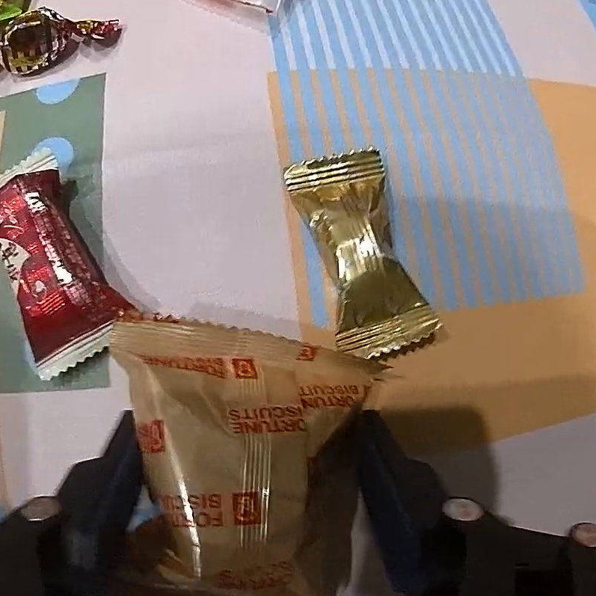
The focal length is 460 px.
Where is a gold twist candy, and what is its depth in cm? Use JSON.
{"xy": [360, 253], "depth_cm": 12.2}
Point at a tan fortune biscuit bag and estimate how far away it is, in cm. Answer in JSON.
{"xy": [244, 455], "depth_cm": 8.9}
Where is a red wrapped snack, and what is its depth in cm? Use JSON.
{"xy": [45, 260], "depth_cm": 11.3}
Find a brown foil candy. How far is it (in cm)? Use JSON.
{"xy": [34, 43], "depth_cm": 13.4}
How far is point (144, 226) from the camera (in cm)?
13.4
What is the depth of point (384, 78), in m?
0.142
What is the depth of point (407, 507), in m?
0.077
